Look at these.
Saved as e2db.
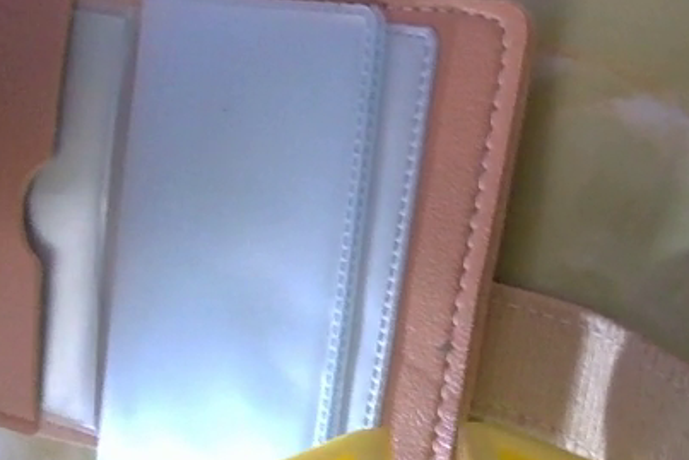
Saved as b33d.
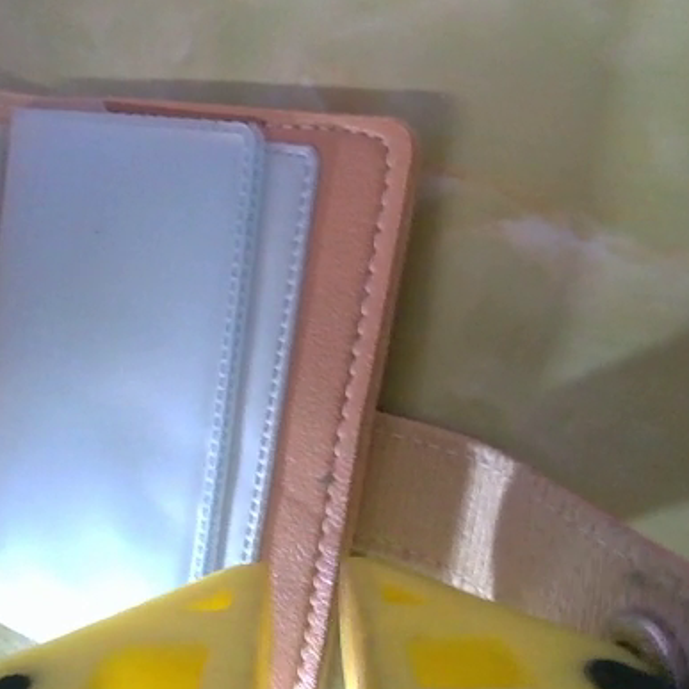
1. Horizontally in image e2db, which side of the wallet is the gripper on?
Right.
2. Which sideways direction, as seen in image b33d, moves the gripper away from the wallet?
Right.
